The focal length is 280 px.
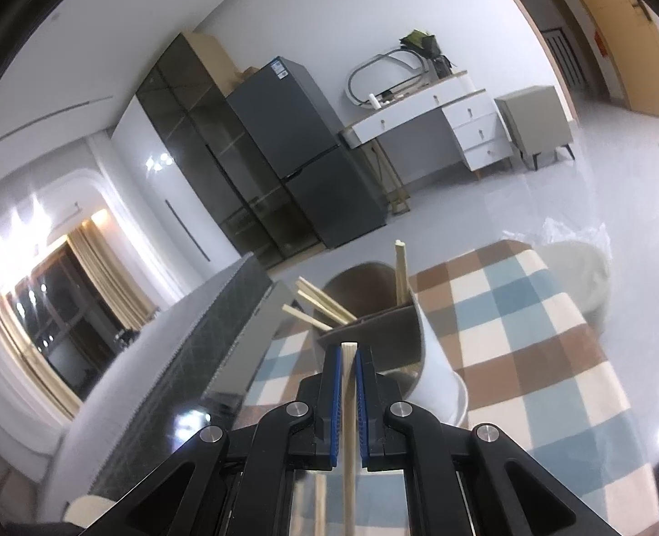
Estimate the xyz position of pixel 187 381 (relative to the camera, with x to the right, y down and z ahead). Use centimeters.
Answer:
(-47.3, 36.2, 78.3)

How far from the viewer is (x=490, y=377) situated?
260mm

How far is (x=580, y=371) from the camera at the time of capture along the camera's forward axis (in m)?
0.185

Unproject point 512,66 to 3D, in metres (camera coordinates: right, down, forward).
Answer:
(1.311, -1.531, 1.340)

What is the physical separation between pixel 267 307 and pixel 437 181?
1.635 meters

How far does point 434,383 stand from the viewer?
0.205 metres

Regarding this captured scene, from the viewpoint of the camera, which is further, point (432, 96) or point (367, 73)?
point (367, 73)

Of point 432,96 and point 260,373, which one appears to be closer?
point 260,373

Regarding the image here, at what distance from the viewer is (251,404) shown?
477 mm

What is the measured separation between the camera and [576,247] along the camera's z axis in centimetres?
49.0

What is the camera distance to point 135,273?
3.556m

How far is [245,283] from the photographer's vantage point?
1.189 m

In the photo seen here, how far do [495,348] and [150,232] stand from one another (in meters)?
2.976

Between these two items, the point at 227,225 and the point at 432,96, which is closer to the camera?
the point at 432,96

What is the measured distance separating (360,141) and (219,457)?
182.0 centimetres

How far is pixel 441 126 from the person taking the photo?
1.860 metres

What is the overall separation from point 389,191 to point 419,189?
0.813ft

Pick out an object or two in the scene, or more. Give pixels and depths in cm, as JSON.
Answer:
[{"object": "holder", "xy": [438, 365], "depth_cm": 21.1}, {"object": "white desk", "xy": [463, 109], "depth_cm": 137.9}, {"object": "pale cushioned seat", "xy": [579, 274], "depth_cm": 43.6}, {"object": "grey fridge", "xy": [315, 160], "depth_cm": 173.6}]
